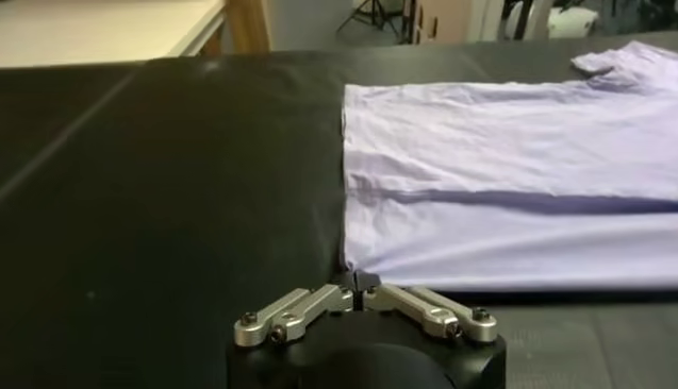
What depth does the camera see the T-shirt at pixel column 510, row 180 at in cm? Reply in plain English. 30.2cm from the camera.
